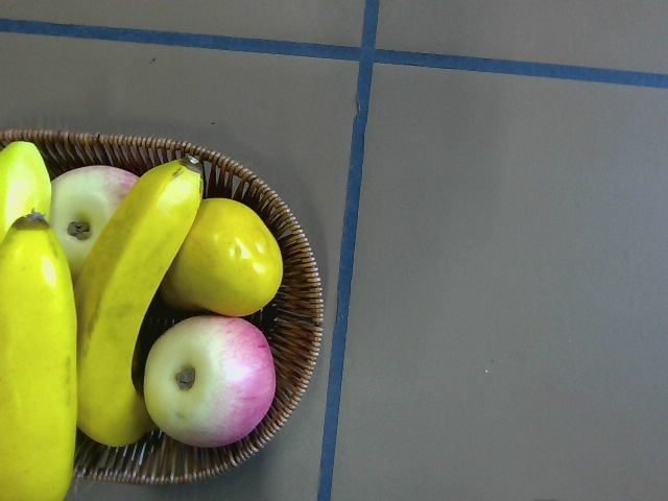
**Question:** What's the round yellow fruit at <223, 256>'s width?
**Answer:** about 6.5 cm

**Question:** What distance separates the round yellow fruit at <223, 256> from the camera?
**Answer:** about 28.2 cm

